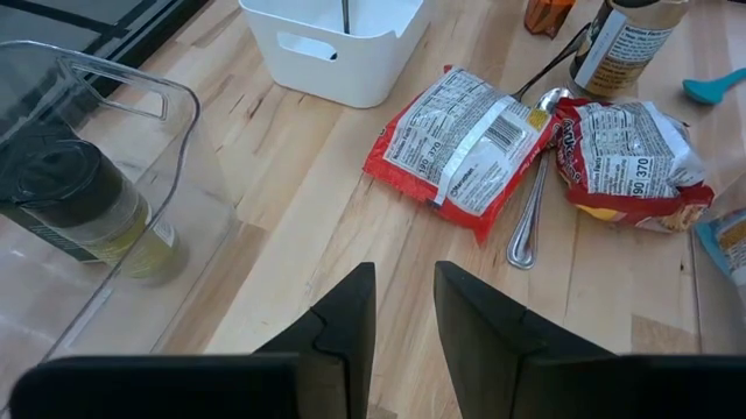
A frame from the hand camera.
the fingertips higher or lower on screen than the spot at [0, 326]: higher
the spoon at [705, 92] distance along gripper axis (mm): 275
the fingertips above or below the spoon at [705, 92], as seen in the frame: below
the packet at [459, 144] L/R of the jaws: right
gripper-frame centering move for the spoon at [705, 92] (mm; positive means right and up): (301, 42)
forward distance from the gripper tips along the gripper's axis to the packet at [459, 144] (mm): 183
